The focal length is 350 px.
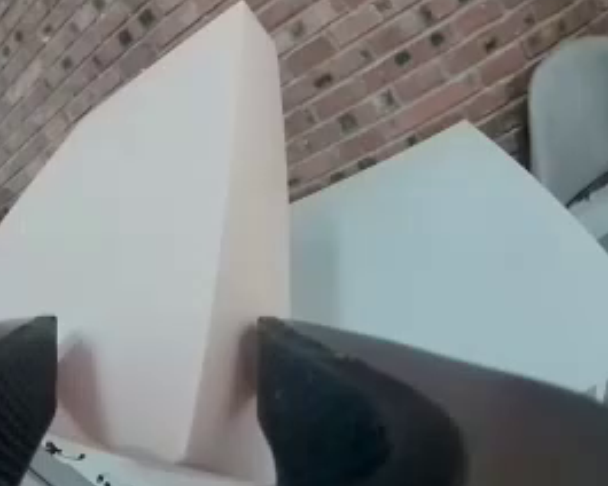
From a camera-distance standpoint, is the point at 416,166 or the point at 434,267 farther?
the point at 416,166

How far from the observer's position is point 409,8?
65.7 centimetres

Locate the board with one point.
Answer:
(159, 239)

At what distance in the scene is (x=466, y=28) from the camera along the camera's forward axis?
68.0cm

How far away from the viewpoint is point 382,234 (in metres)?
0.644

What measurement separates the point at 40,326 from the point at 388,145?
0.828 meters

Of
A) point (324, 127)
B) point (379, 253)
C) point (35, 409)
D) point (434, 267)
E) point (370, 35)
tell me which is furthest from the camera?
point (324, 127)

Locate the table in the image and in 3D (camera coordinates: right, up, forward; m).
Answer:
(453, 239), at (0.223, 0.000, 0.555)

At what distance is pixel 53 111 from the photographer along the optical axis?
767mm

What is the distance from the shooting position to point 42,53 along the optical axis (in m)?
0.666

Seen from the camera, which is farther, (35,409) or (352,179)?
(352,179)

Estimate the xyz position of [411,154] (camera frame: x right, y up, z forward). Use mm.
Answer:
(243, 183, 792)

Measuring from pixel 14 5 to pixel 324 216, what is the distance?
1023 mm

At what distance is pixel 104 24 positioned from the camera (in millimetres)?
639

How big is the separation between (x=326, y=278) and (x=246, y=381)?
0.525m

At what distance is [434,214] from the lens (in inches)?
24.26

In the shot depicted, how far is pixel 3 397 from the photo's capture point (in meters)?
0.059

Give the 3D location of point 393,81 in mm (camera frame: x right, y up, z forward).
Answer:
(213, 336, 744)

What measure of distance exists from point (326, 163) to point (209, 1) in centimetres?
47.0
